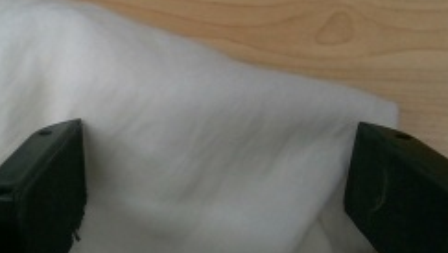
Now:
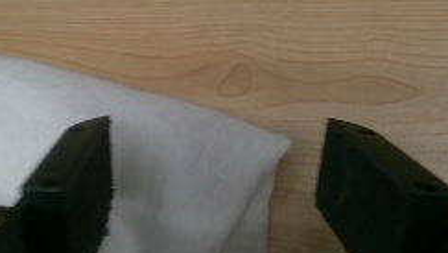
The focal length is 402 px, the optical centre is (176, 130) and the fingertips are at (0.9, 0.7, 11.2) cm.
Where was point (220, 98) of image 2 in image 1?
[318, 46]
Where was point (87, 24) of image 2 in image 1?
out of view
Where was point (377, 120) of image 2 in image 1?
out of view
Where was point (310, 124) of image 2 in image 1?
[423, 73]
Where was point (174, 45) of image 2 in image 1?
out of view
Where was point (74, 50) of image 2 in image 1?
out of view
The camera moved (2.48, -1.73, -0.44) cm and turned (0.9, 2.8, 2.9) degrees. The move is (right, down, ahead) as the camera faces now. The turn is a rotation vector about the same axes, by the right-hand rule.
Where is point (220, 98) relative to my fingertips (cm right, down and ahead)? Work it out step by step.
Match in image 1: (318, 46)
Lens distortion: small
Corrected for the turn = (318, 46) rotated by (-0.9, -2.8, -2.9) degrees = (292, 47)
Parallax in x = 292 - 220 = 72 px
Pixels from centre = 292 - 176 = 116 px
Depth = (focal length × move right - pixels from centre × move ahead) / parallax = (402 × 2.48 - 116 × (-0.44)) / 72 = (996.96 - (-51.04)) / 72 = 1048 / 72 = 14.6 cm
Right of the camera = (x - centre x) × depth / focal length = (220 - 176) × 14.6 / 402 = 1.6 cm
Down from the camera = (y - centre y) × depth / focal length = (98 - 130) × 14.6 / 402 = -1.2 cm
Offset = (right, down, depth) - fingertips = (1.6, -1.2, 14.6) - (0.9, 0.7, 11.2) = (0.7, -1.9, 3.4) cm
Between the fingers? no
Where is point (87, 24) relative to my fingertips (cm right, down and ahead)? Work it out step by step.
Match in image 1: out of view, so can't triangulate
Depth by eye ≈ 17.8 cm
Right of the camera = (x - centre x) × depth / focal length = (87 - 176) × 17.8 / 402 = -3.9 cm
Down from the camera = (y - centre y) × depth / focal length = (24 - 130) × 17.8 / 402 = -4.7 cm
Offset = (right, down, depth) - fingertips = (-3.9, -4.7, 17.8) - (0.9, 0.7, 11.2) = (-4.8, -5.4, 6.6) cm
Between the fingers? no
